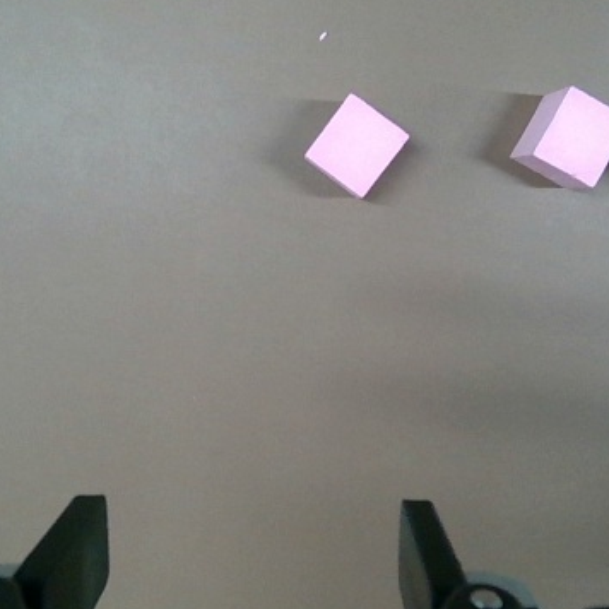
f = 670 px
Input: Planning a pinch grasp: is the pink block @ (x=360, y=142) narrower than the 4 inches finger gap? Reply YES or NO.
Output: YES.
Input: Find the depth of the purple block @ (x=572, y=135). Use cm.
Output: 54.2 centimeters.
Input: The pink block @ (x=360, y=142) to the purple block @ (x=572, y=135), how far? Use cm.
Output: 17.5 centimeters.
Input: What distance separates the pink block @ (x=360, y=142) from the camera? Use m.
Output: 0.540 meters.
